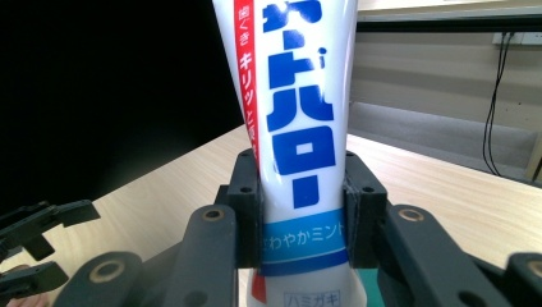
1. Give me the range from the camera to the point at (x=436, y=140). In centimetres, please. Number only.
144.4
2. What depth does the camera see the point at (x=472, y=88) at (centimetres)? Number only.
118.3
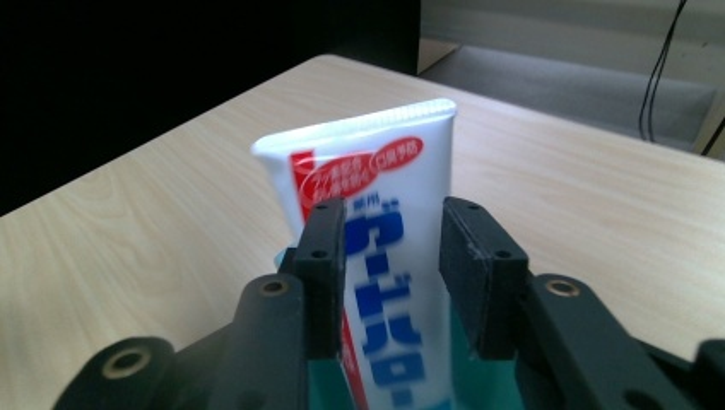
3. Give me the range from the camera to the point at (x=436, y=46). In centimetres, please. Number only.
174.7
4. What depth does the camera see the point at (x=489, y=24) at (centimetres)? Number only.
139.6
